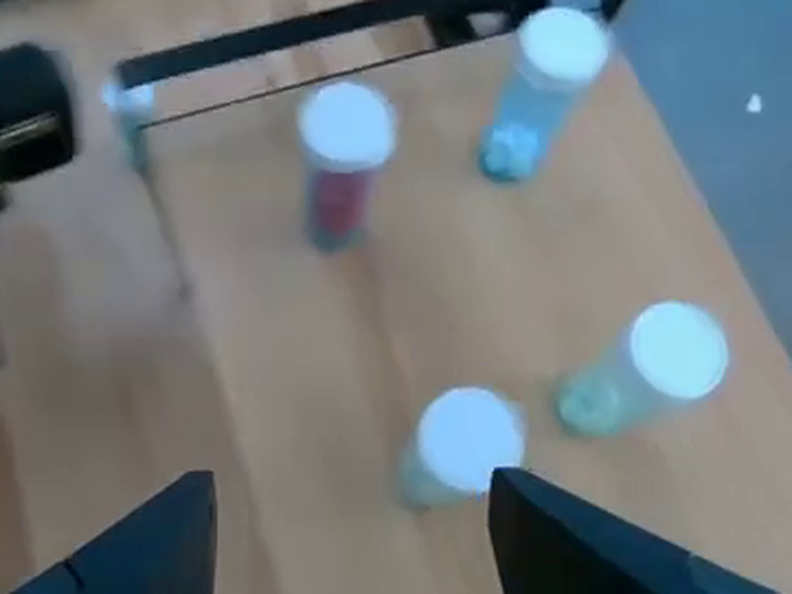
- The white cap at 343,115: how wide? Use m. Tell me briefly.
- Width-wise, the white cap at 343,115 comes in at 0.027 metres.
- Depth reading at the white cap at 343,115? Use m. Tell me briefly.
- Seen from the camera, the white cap at 343,115 lies at a depth of 0.201 metres.
